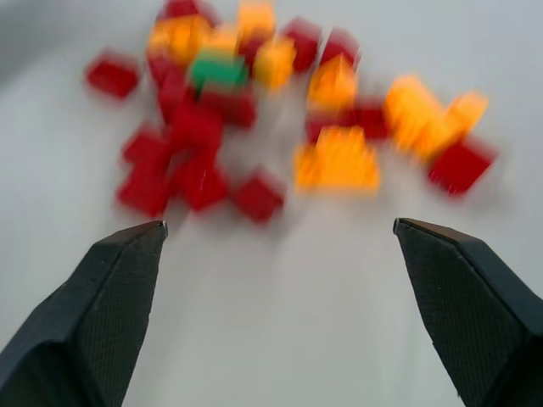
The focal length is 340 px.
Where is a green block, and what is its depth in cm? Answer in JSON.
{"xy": [209, 68], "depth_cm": 25.2}
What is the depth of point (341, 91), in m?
0.259
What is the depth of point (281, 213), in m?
0.223
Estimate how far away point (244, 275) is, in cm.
20.5
